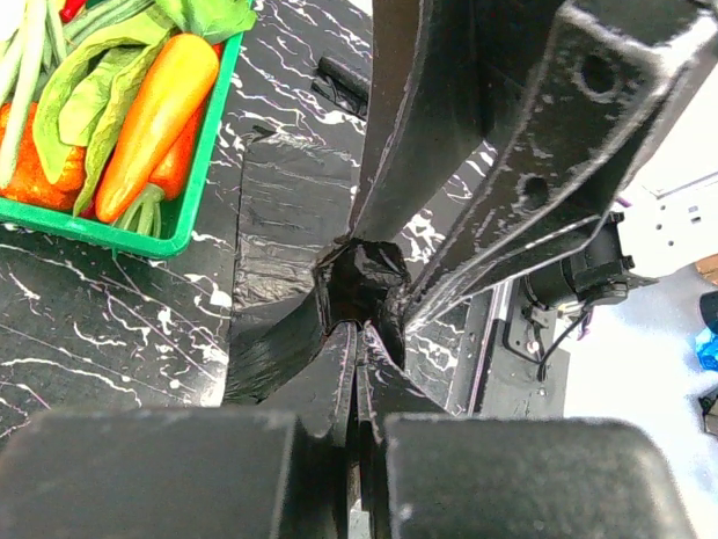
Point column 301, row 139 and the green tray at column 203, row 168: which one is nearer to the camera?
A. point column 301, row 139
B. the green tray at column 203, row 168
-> B
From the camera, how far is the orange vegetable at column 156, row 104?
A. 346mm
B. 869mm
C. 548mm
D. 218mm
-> A
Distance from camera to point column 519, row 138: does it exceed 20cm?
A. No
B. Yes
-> A
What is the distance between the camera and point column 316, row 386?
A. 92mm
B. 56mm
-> A
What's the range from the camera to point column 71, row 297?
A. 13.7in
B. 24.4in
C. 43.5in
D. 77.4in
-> A
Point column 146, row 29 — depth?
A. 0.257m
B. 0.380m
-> B
